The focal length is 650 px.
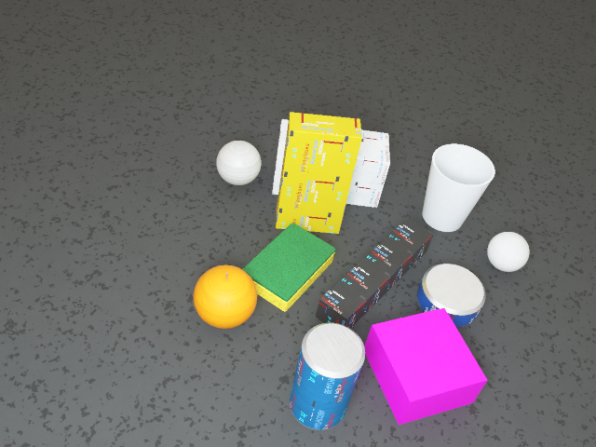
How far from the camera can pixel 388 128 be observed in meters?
1.130

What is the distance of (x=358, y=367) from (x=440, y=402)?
146 millimetres

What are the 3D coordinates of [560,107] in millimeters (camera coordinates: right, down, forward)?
(498, -220, 1240)

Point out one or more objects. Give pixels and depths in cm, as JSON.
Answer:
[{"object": "cup", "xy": [453, 196], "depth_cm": 90.9}, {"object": "ball", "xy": [507, 251], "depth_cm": 89.5}, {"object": "sponge", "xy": [289, 265], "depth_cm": 85.6}, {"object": "box", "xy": [423, 365], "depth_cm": 74.3}]

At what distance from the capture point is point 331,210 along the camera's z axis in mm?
910

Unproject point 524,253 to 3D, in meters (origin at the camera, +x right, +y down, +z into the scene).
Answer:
(0.312, 0.042, 0.898)

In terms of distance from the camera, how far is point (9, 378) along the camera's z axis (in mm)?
732

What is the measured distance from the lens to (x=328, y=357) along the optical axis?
658mm

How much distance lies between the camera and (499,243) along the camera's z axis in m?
0.903

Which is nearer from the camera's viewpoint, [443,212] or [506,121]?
[443,212]

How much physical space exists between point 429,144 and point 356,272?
364mm

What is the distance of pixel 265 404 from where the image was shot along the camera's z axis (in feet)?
2.453

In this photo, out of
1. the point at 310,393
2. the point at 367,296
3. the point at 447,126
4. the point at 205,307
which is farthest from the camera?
the point at 447,126

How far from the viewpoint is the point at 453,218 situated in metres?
0.947

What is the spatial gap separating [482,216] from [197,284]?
47.0cm

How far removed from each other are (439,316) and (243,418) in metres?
0.263

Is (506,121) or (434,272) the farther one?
(506,121)

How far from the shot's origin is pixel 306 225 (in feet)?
3.059
